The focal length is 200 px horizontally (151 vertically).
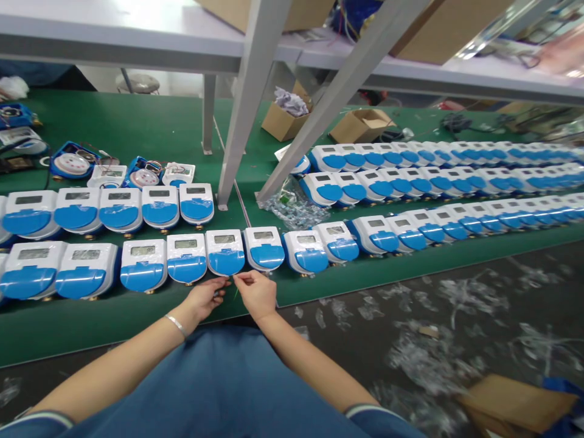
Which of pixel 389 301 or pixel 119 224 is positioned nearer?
pixel 119 224

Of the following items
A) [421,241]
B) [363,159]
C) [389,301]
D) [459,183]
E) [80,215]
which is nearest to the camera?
[80,215]

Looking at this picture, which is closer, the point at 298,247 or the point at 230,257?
the point at 230,257

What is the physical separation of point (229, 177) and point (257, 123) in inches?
16.66

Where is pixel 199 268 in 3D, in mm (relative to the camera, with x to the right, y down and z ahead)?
(-205, 150, 403)

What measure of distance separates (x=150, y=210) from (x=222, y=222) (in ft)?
0.739

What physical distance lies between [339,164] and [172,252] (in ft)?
2.271

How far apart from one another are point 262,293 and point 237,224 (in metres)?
0.307

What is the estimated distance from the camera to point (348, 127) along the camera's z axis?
938mm

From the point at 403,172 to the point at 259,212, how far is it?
59.5cm

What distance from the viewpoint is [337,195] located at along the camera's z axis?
69.7 centimetres

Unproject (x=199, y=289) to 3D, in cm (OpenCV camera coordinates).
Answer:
(-18.2, 18.9, 35.6)

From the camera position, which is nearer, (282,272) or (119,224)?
(119,224)

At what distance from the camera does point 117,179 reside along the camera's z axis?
1.611ft

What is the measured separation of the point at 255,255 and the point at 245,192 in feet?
1.055

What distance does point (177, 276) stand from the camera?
37.7 centimetres

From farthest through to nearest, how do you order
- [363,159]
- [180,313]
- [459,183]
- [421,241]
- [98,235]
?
1. [459,183]
2. [363,159]
3. [421,241]
4. [98,235]
5. [180,313]

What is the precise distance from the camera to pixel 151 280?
13.66 inches

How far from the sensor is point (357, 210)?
0.868 metres

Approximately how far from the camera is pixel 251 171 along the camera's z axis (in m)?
0.740

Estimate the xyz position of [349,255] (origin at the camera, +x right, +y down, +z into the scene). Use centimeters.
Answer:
(14.3, 12.9, 58.7)

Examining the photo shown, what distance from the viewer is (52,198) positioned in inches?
12.69

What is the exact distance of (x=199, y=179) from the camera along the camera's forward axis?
24.79 inches
